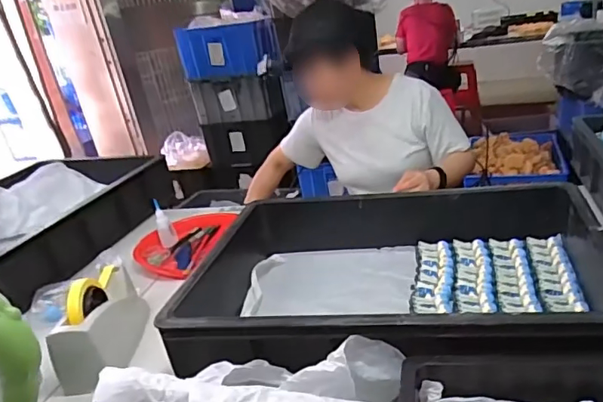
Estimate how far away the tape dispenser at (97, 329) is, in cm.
78.1
